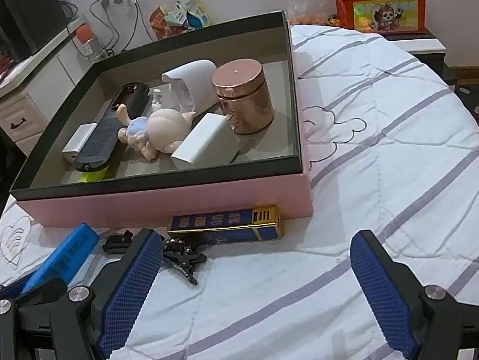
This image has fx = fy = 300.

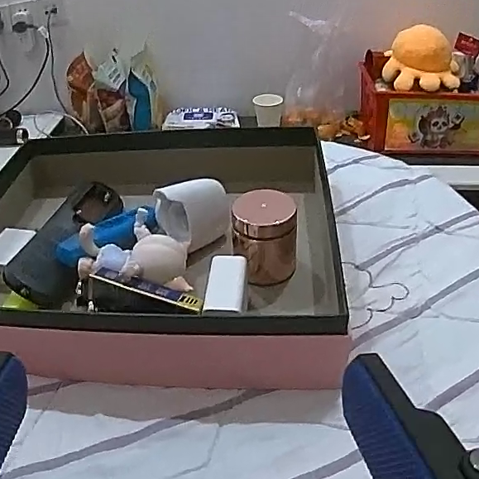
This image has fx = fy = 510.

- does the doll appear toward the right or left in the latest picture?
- Left.
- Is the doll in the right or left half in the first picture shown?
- Left.
